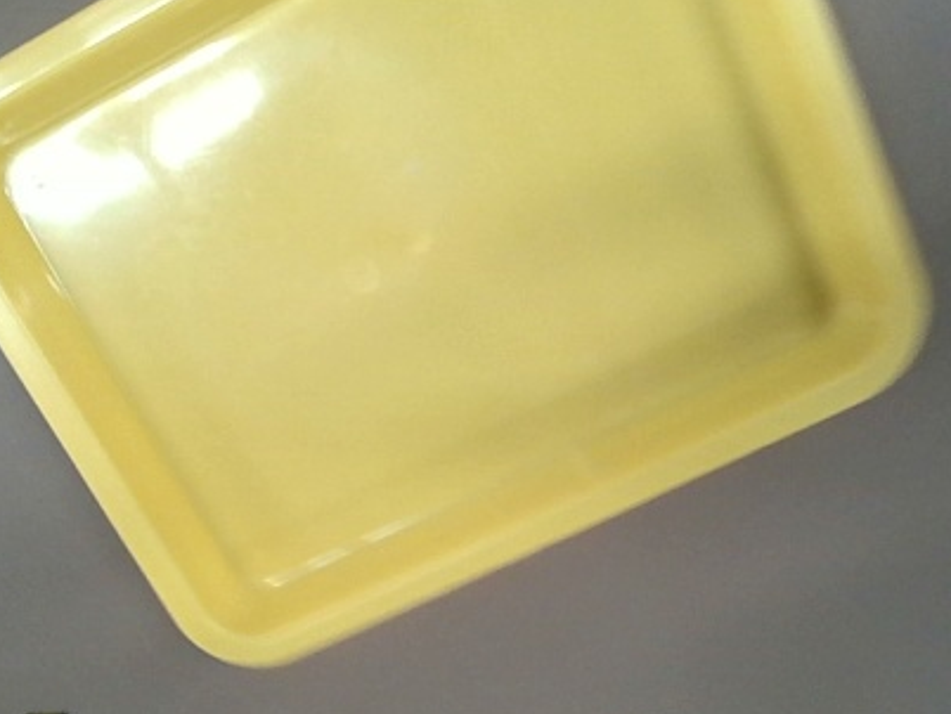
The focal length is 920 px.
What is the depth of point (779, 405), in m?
0.368
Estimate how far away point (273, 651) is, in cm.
40.1
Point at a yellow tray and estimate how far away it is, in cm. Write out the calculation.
Location: (445, 213)
Endpoints: (31, 391), (830, 23)
Span in the image = sqrt((830 - 31)^2 + (391 - 23)^2) = 880 px
Physical span ≈ 33.5 cm
Distance = focal length * physical span / span in the image = 920 * 33.5 / 880 = 35.0 cm
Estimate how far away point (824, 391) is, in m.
0.365
